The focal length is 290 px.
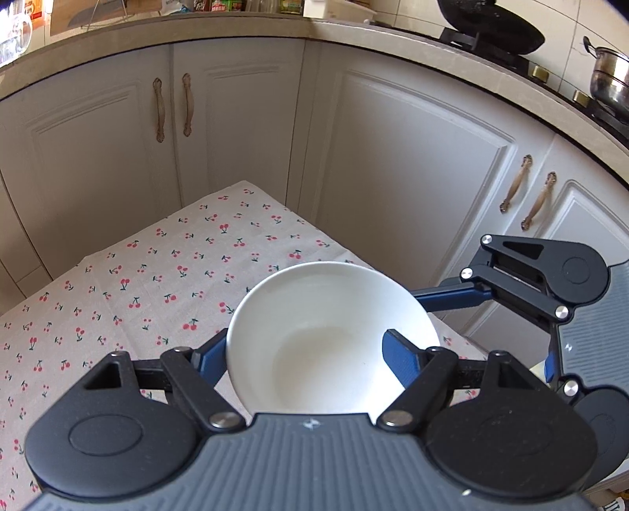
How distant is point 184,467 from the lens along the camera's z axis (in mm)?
42

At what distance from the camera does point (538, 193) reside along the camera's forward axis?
1.420ft

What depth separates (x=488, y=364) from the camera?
3.36 inches

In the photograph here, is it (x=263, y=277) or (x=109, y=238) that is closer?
(x=263, y=277)

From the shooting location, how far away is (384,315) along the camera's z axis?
16.7 cm

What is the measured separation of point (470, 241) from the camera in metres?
0.612

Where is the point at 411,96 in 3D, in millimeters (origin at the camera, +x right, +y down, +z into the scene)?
(216, -362, 531)

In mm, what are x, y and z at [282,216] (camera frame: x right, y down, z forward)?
(-40, -67, 406)

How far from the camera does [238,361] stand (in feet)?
0.422

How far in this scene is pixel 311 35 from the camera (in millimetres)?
545

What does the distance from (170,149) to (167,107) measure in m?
0.097

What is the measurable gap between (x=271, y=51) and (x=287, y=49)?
2.14 inches

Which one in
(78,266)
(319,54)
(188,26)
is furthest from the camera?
(319,54)

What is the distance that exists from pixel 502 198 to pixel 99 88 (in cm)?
80.5

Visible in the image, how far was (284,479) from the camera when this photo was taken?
4.0cm

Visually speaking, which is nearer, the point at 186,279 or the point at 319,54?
the point at 186,279

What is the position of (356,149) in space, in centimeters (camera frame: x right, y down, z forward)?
(11.4, -29.4, 70.4)

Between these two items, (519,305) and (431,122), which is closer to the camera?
(519,305)

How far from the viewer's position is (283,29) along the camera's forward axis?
0.493 metres

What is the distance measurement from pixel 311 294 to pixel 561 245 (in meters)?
0.152

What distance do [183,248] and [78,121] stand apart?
0.340 meters

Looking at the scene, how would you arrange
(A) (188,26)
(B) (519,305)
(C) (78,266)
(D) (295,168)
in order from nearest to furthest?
(B) (519,305), (C) (78,266), (A) (188,26), (D) (295,168)

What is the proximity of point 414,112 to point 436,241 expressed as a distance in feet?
1.040
